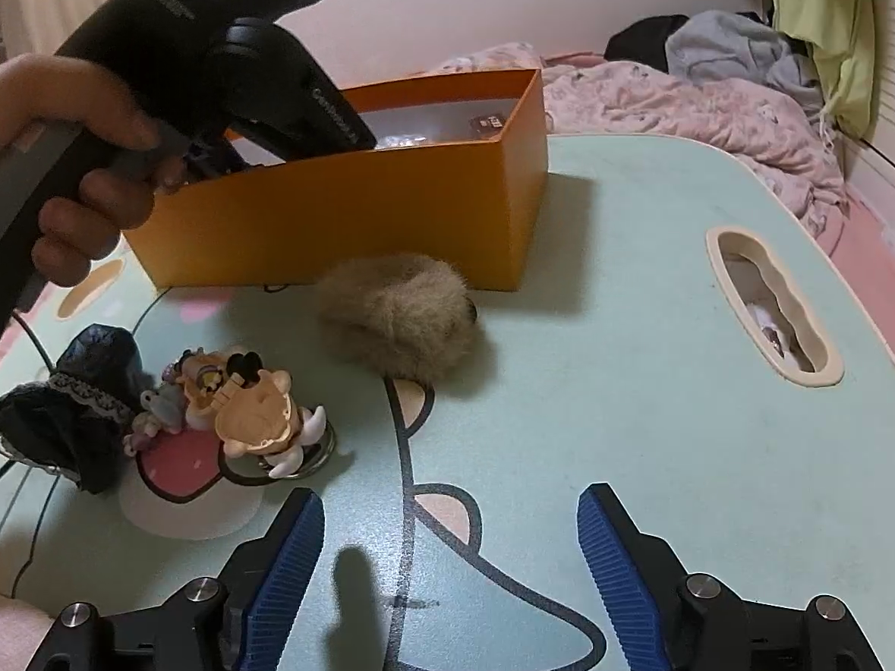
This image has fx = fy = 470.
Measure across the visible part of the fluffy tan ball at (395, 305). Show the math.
Real size ≈ 4.9 cm
Edges: (392, 254), (401, 380)
Size in pixels = √((401 - 392)² + (380 - 254)²) = 126 px
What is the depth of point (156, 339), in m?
0.23
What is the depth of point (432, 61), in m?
1.18
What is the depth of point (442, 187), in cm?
16.3
